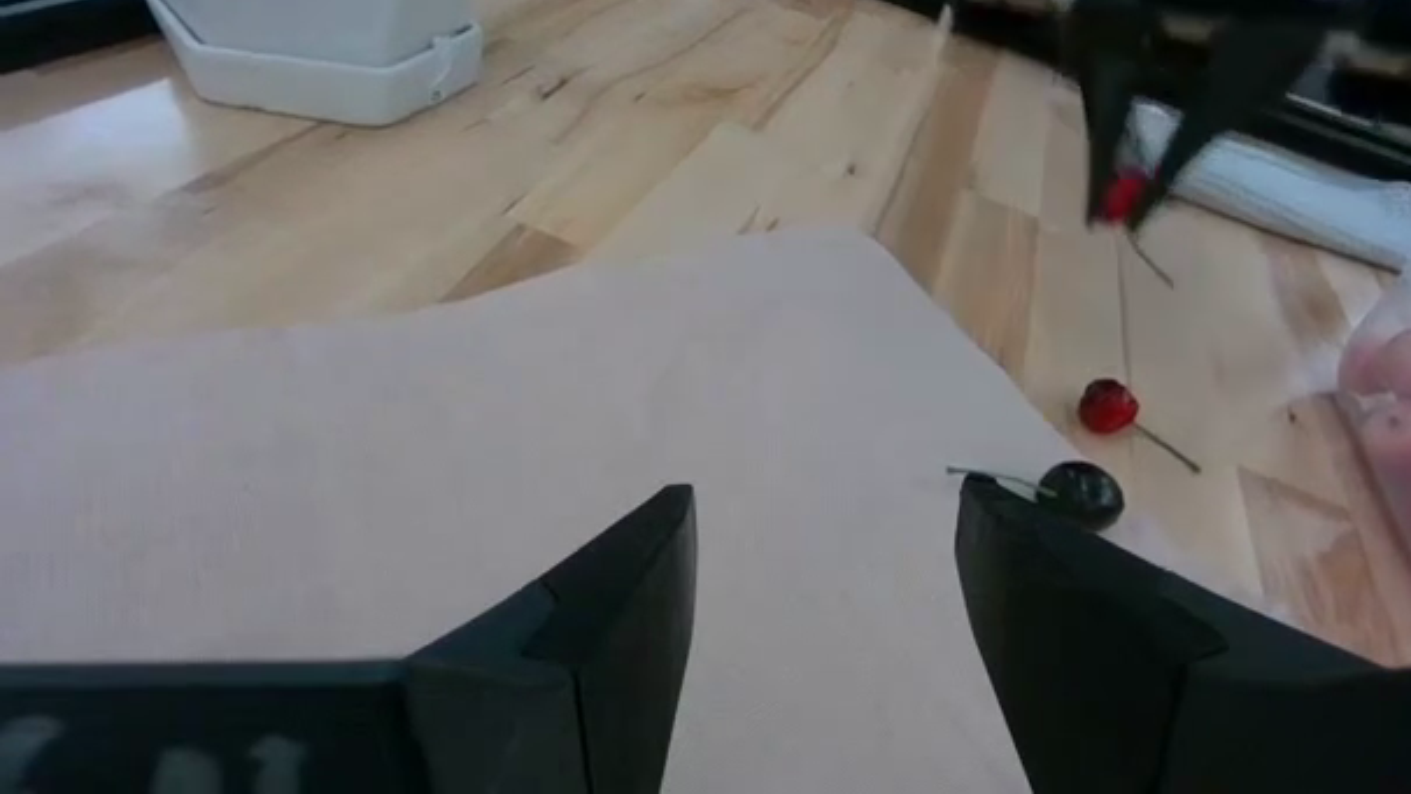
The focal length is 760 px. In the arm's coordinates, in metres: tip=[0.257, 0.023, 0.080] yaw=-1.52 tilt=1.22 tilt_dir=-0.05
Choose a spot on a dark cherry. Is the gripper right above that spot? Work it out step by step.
Dark cherry: pixel (1076, 492)
Going straight down, the gripper lands at: (691, 766)
Gap right in the image: about 0.114 m
Gap up in the image: about 0.086 m
Image right, in the arm's axes = (cos(yaw), sin(yaw)) = (cos(-1.52), sin(-1.52)) = (0.051, -0.999)
Image up, in the arm's axes = (-sin(yaw), cos(yaw)) = (0.999, 0.051)
Move = gap right * image right + gap up * image up = 0.114 * (0.051, -0.999) + 0.086 * (0.999, 0.051) = (0.092, -0.110) m
New position = tip + move = (0.257, 0.023) + (0.092, -0.110) = (0.349, -0.087) m
Length of the move = sqrt(0.092^2 + (-0.110)^2) = 0.143 m
Lined up (within 0.02 m)? 0.143 >= 0.02, so no
